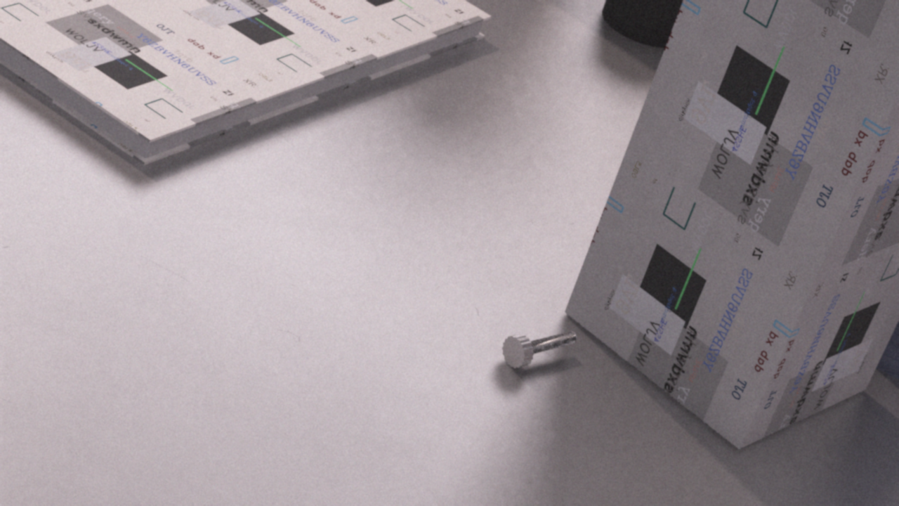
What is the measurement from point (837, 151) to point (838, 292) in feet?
0.17

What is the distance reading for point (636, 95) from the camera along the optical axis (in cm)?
81.9

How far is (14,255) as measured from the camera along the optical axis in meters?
0.62

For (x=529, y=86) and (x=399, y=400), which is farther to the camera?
(x=529, y=86)

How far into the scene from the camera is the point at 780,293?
62.0 centimetres

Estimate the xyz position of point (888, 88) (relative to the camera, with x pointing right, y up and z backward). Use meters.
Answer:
(0.116, 0.043, -0.581)

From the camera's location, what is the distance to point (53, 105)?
695 millimetres

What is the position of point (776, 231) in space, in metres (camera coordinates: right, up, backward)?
(0.091, 0.006, -0.616)

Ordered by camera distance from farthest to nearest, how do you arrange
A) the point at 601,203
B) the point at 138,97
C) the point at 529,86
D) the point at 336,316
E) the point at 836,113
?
the point at 529,86
the point at 601,203
the point at 138,97
the point at 336,316
the point at 836,113

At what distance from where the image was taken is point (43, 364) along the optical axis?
0.58 meters

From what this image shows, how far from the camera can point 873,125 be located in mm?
587

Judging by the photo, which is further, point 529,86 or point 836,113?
point 529,86

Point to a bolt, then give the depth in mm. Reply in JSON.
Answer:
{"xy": [526, 348], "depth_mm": 640}

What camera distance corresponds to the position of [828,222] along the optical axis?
604 mm

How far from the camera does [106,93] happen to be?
69.1 cm

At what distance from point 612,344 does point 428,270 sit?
61 millimetres

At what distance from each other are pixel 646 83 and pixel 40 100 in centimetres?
24.4

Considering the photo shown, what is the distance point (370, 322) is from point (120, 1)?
0.17 m
